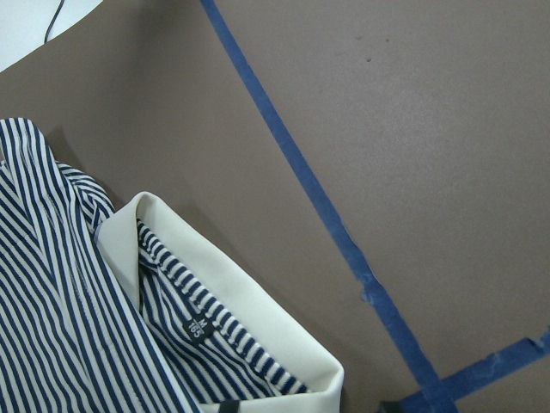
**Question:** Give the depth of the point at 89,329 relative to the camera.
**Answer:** ~23 centimeters

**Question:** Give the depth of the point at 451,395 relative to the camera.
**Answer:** ~18 centimeters

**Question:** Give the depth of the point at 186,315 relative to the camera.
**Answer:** ~22 centimeters

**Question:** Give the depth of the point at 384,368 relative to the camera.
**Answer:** ~19 centimeters

